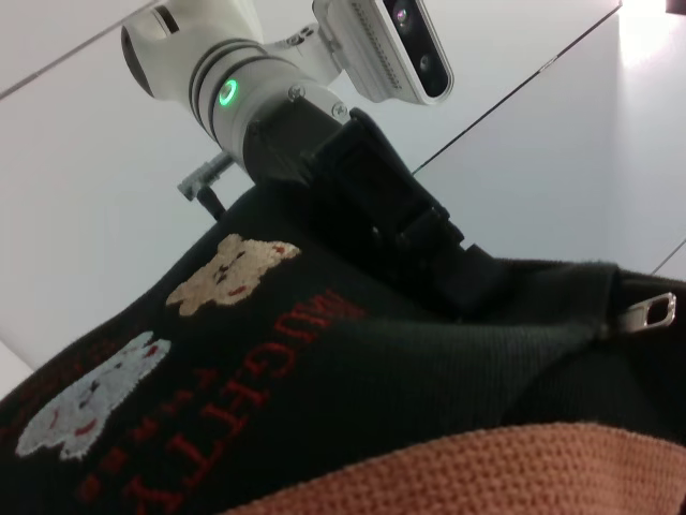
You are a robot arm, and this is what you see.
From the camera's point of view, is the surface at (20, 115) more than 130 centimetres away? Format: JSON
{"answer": false}
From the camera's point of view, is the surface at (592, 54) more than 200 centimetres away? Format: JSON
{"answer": false}
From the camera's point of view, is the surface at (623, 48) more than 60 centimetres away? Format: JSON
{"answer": true}
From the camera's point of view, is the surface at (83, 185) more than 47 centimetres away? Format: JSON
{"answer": true}
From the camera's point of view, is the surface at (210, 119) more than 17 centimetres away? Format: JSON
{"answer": true}
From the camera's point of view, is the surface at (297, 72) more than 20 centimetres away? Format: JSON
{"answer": true}
